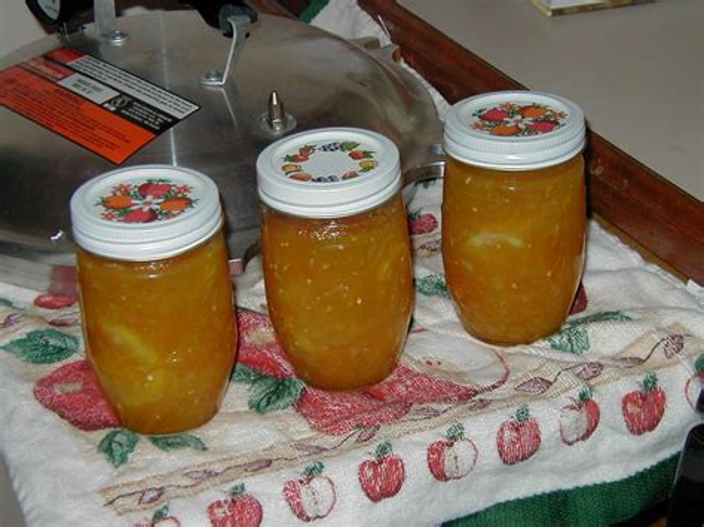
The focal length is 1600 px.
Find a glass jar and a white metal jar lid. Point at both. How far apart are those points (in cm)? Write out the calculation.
Glass jar: pixel (155, 296), depth ≈ 76.8 cm
White metal jar lid: pixel (144, 213), depth ≈ 76.8 cm
Gap across the image ≈ 4.0 cm
Depth gap = 76.8 − 76.8 = 0.0 cm
Straight-line distance = √(gap across the image² + depth gap²) = √(4.0² + 0.0²) = 4.0 cm
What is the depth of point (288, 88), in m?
0.966
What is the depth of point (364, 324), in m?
0.812
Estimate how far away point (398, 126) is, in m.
0.972
